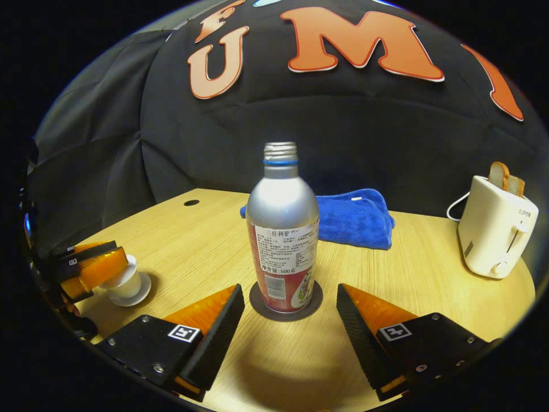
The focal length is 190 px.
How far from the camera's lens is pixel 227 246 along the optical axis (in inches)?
13.28

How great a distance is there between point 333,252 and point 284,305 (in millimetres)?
162

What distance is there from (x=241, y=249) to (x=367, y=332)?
0.281 metres

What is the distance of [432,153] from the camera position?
0.961ft

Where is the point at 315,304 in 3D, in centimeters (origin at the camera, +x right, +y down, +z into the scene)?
(5.0, 13.9, 19.8)

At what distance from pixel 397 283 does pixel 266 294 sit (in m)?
0.196

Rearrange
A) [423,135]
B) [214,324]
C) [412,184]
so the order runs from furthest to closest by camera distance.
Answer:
1. [412,184]
2. [423,135]
3. [214,324]

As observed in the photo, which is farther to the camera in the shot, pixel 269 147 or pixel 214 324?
pixel 269 147

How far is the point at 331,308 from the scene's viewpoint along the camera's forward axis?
0.189 metres

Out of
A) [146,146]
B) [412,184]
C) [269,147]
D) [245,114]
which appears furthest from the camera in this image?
[146,146]

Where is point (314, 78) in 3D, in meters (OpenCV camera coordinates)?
(0.087, -0.345, 0.332)

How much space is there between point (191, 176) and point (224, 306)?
672 millimetres

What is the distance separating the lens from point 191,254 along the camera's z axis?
31.3 centimetres

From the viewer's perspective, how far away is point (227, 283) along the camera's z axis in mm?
242

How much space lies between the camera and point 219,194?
2.009 feet

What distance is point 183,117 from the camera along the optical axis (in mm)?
551

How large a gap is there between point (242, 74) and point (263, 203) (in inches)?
19.78

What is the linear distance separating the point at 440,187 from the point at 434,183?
0.022 m

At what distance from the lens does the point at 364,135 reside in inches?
14.24

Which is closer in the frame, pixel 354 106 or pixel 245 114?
pixel 354 106

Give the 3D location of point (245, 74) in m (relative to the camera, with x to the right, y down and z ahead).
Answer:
(-0.092, -0.421, 0.391)

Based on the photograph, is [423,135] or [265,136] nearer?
[423,135]

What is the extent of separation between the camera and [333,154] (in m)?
0.421
